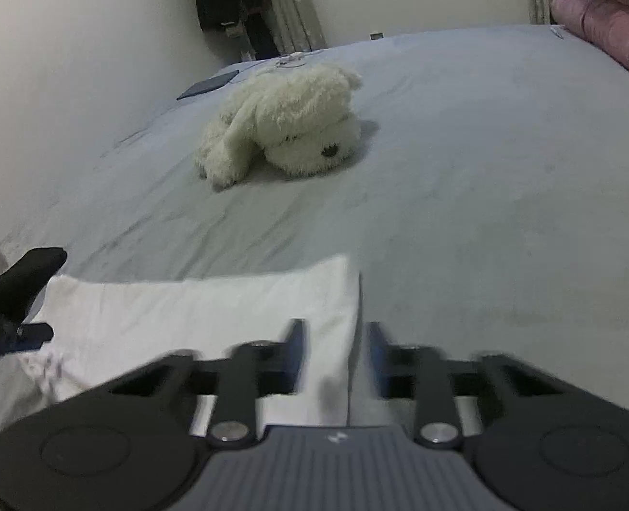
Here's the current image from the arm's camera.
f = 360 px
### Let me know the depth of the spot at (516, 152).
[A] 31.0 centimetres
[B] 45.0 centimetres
A

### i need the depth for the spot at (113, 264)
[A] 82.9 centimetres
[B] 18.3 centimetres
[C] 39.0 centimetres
C

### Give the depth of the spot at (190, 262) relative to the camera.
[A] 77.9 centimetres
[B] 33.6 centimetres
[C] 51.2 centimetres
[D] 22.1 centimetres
B

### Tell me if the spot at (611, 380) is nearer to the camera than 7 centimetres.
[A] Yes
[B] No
B

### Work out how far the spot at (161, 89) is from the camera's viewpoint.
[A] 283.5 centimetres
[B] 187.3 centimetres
B

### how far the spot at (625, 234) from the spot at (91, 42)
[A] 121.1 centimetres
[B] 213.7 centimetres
B

